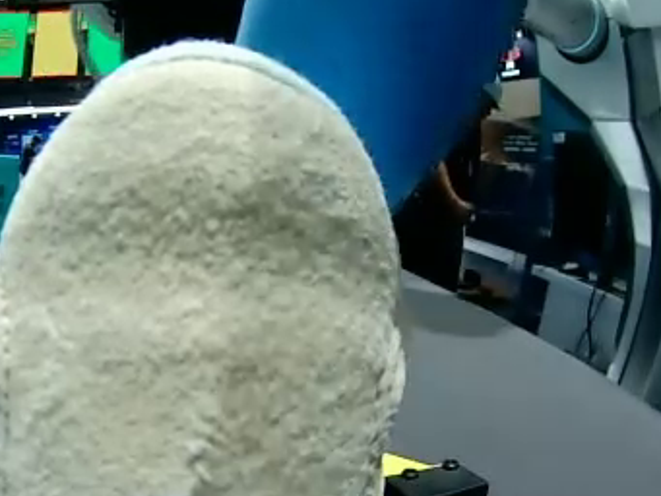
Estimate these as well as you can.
distance from camera to the spot at (444, 357)?
Roughly 290 millimetres

distance from camera to the spot at (423, 396)?
Roughly 225 millimetres

distance from camera to the spot at (12, 188)?
Roughly 515 millimetres

